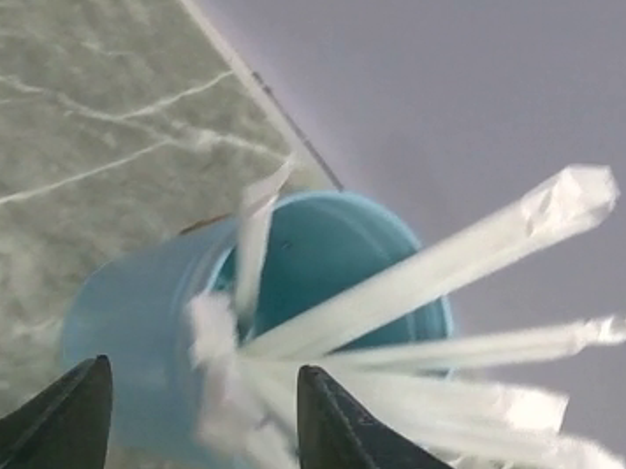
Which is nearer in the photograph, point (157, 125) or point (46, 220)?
point (46, 220)

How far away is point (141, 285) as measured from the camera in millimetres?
268

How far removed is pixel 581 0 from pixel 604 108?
46mm

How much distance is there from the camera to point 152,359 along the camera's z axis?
0.770ft

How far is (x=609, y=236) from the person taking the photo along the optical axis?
0.340m

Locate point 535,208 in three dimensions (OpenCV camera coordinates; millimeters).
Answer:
(70, -8, 232)

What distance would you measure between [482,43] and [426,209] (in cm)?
11.3

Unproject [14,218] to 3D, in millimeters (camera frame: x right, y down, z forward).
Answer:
(-144, -8, 321)

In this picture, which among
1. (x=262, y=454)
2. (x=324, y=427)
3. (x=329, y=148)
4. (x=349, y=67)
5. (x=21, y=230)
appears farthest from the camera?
(x=329, y=148)

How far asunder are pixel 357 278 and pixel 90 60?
189mm

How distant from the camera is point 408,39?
33.6cm

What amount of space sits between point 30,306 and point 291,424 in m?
0.155

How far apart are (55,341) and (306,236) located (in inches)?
5.64

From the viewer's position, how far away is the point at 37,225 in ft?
1.070

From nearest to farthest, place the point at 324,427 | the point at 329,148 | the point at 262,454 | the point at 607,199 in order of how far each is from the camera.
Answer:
1. the point at 324,427
2. the point at 262,454
3. the point at 607,199
4. the point at 329,148

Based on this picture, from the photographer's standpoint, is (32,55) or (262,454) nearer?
(262,454)

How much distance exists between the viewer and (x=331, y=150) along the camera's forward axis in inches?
16.70

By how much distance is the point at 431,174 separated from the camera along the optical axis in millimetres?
384

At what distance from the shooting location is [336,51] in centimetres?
36.9

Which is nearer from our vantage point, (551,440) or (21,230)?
(551,440)

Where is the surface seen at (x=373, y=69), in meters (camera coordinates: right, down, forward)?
(0.029, -0.083, 0.362)

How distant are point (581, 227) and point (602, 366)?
0.204m

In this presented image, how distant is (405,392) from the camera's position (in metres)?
0.244
